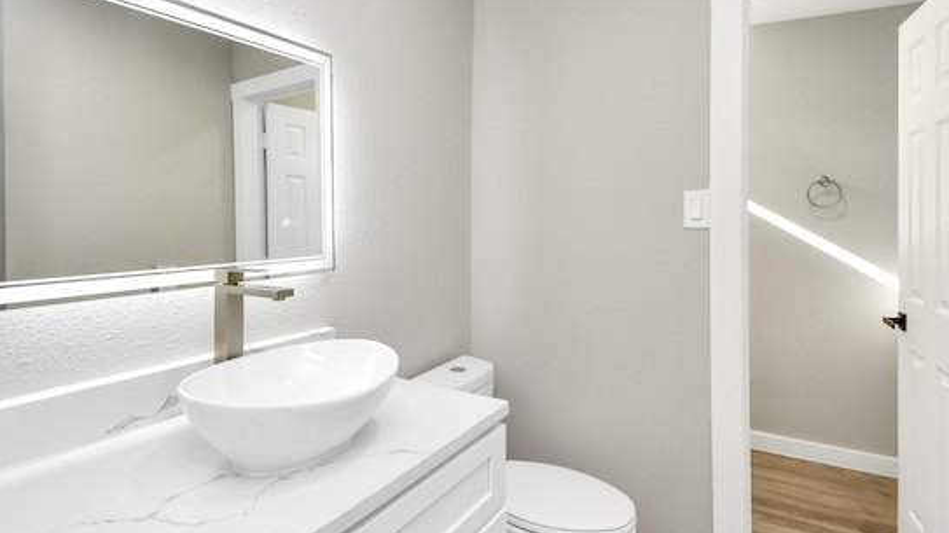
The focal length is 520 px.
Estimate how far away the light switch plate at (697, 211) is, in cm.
164.4
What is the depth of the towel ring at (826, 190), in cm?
278.1
